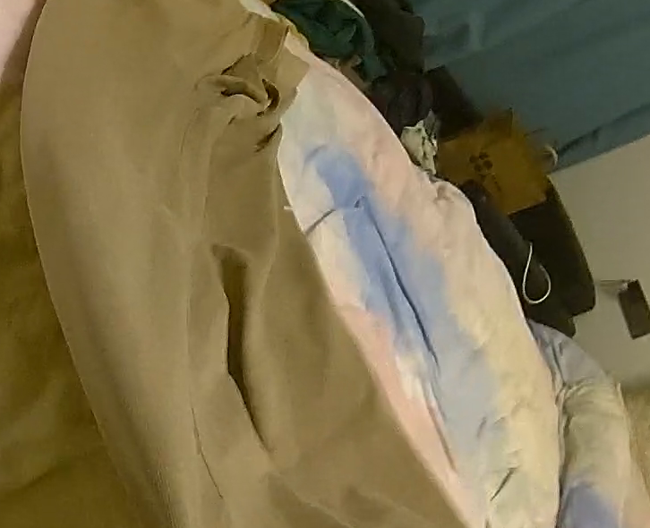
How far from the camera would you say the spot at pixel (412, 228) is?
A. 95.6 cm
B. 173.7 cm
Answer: A
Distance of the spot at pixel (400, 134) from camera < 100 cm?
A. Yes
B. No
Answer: B
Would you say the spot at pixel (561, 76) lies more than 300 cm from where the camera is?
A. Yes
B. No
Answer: B
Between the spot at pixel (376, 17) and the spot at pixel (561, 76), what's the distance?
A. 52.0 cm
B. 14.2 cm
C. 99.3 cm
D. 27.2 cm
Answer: C
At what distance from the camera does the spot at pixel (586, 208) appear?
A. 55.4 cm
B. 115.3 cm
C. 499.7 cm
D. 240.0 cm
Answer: D
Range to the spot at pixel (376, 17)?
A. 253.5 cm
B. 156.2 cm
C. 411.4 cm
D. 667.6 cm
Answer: B
